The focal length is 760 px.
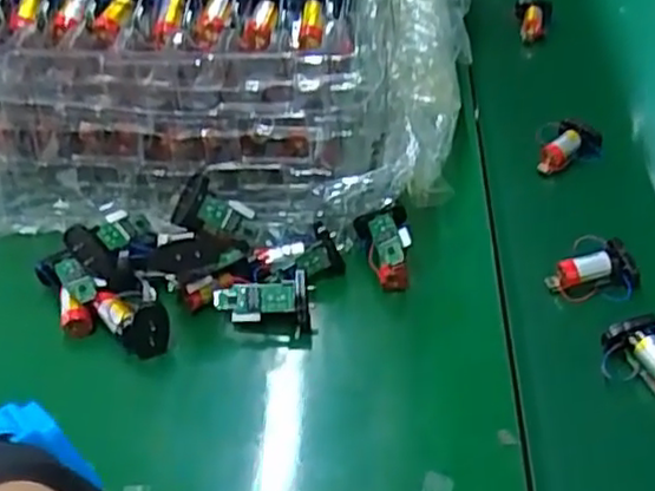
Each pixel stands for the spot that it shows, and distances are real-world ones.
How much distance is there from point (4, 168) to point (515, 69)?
415mm

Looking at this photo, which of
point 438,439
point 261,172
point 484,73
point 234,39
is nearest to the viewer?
point 438,439

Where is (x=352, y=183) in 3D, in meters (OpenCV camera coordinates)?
(0.015, -0.036, 0.444)

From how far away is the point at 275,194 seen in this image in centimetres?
47.6

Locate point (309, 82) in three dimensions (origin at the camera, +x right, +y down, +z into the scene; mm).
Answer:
(-10, -90, 423)

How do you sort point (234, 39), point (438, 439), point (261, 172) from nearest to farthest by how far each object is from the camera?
point (438, 439) → point (234, 39) → point (261, 172)

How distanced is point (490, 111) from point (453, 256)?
0.201 meters

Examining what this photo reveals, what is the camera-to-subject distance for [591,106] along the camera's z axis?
0.665 m

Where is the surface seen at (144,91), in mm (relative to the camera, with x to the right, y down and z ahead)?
(-102, -86, 437)

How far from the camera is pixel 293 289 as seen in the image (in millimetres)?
431

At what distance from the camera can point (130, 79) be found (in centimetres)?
42.9

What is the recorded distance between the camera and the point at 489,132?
62.7cm

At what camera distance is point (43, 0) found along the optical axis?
0.462 m

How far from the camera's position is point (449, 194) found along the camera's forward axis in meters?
0.505

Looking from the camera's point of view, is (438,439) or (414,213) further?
(414,213)

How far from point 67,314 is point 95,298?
0.75 inches

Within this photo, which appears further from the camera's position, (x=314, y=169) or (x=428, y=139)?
(x=428, y=139)

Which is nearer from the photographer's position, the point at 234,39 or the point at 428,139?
the point at 234,39

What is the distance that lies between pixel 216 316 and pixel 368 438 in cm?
11.5

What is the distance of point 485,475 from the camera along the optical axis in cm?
36.4

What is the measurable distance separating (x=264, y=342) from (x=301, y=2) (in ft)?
0.650

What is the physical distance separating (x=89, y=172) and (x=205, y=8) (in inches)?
4.80

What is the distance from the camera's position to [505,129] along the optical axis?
63.1 cm
